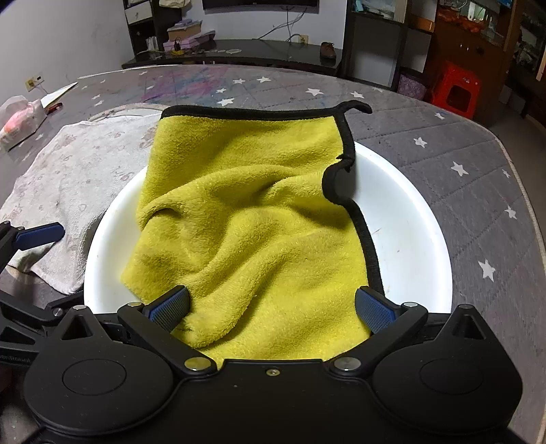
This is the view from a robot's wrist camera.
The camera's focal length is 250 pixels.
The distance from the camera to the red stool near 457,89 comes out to 1238 mm.
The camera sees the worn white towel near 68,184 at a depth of 236 mm.
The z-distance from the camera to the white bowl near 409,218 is 156 mm.
